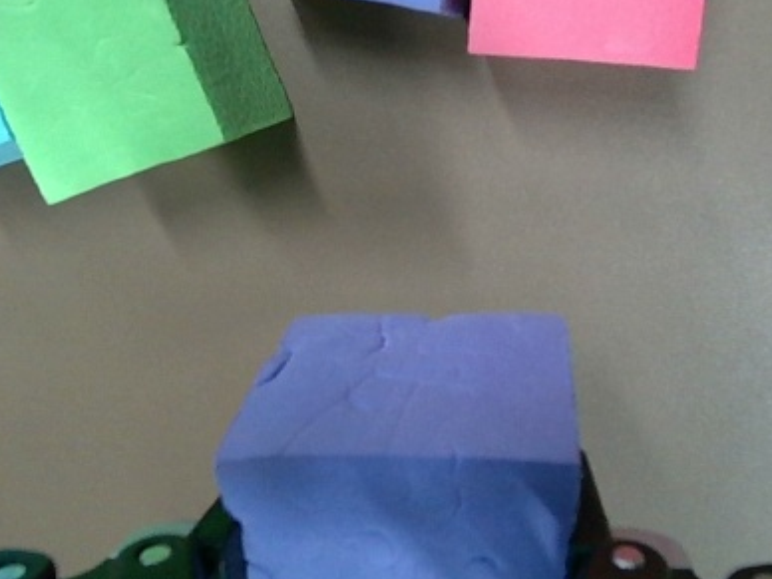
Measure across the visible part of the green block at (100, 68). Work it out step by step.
Physical size ≈ 8.0 cm
Opposite edges: (0, 105), (251, 13)
Size in the image = sqrt((251 - 0)^2 + (105 - 13)^2) = 267 px
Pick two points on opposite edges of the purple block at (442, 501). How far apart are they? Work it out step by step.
Physical size ≈ 5.6 cm
Opposite edges: (225, 501), (576, 501)
Size in the image = 576 - 225 = 351 px
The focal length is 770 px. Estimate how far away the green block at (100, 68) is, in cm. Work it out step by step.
Distance from the camera = focal length * physical size / size in the image = 770 * 8.0 / 267 = 23.1 cm
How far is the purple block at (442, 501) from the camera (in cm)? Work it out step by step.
Distance from the camera = focal length * physical size / size in the image = 770 * 5.6 / 351 = 12.3 cm
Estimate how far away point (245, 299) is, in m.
0.290
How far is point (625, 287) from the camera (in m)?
0.274
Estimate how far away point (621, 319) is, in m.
0.278
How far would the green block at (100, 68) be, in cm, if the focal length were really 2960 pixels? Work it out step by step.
Distance from the camera = focal length * physical size / size in the image = 2960 * 8.0 / 267 = 88.7 cm
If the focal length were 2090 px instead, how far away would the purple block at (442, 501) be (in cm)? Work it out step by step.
Distance from the camera = focal length * physical size / size in the image = 2090 * 5.6 / 351 = 33.3 cm
